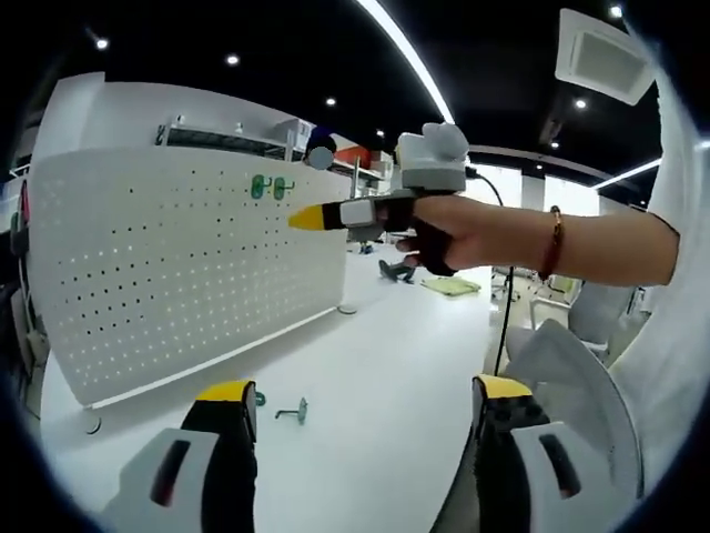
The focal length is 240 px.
1. Let me know how far beyond the surface at (x=446, y=274) the surface at (x=367, y=332) sits along the viewing direction. Measure in inches. Tell me briefly.
Close to 12.2 inches.
2. Estimate the distance from the camera to the surface at (x=304, y=204). Measure in inches. Tell me briefly.
19.1 inches, roughly.
3. Guess how far the surface at (x=524, y=154) is from the lens. Measure in inches. Tell me briefly.
137.1 inches.
4. Depth of the surface at (x=274, y=318) from the viewer in inches? Tell me briefly.
Roughly 18.9 inches from the viewpoint.
5. Who is nearer to the camera, the surface at (x=364, y=308) or the surface at (x=166, y=189)? Tell me briefly.
That's the surface at (x=166, y=189).
6. Now find how far the surface at (x=367, y=332) is from the surface at (x=364, y=308). Measure in inches. Tell me briefly.
approx 6.0 inches
